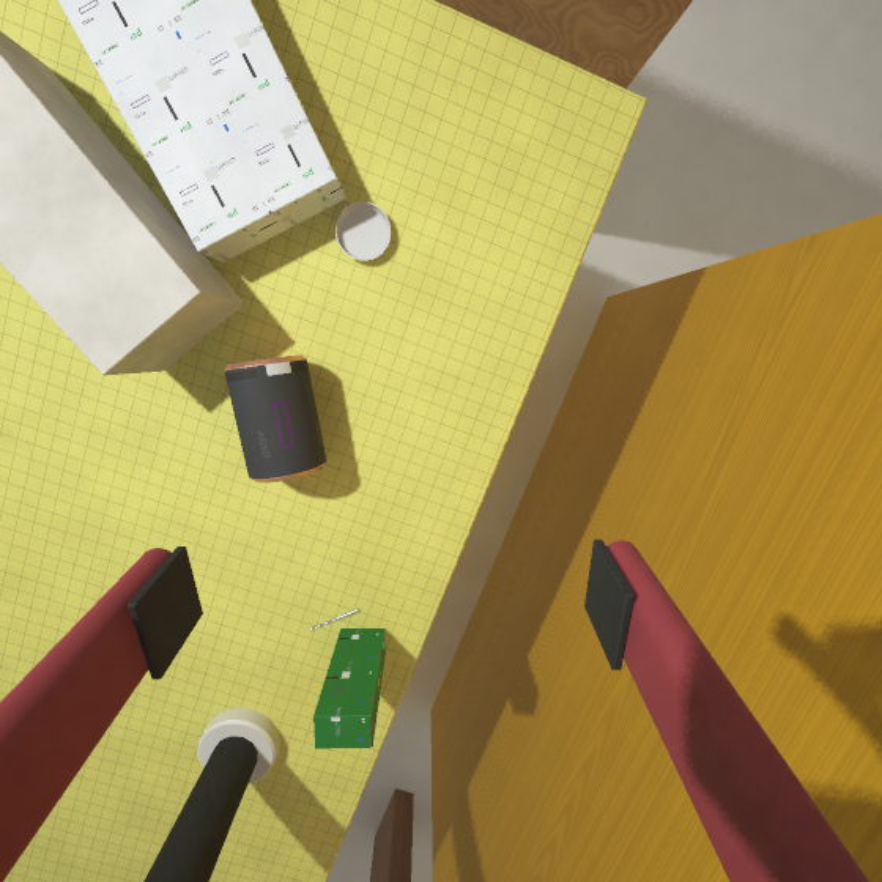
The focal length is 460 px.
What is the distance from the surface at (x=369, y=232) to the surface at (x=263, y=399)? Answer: 19.1 centimeters
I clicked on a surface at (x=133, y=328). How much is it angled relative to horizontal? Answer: 0 deg
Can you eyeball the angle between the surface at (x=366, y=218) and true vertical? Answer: 89 deg
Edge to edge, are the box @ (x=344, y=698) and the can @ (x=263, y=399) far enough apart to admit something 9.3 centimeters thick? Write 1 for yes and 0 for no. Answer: 1
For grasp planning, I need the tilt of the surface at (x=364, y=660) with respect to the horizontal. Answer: 90 deg
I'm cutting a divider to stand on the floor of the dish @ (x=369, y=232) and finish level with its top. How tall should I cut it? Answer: 0.9 centimeters
